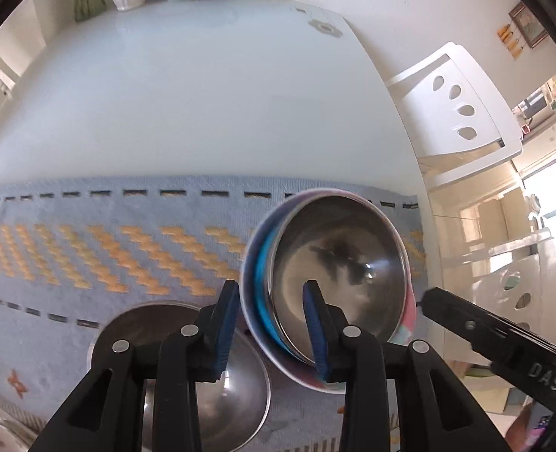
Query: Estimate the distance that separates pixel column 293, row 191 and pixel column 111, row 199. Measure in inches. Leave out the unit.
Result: 6.9
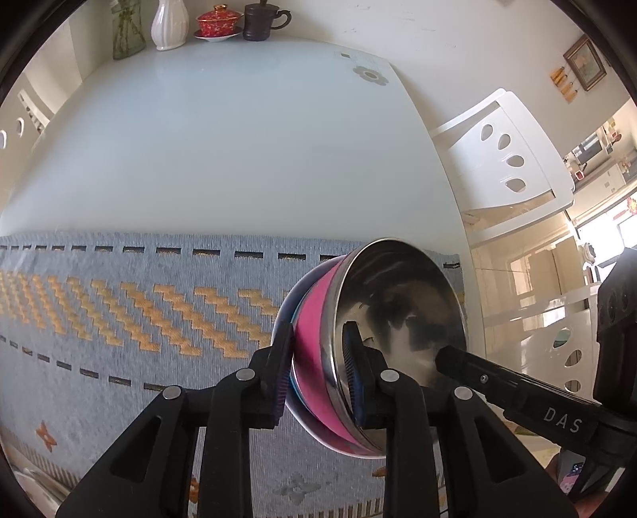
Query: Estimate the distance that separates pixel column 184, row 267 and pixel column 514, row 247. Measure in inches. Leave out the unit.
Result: 22.3
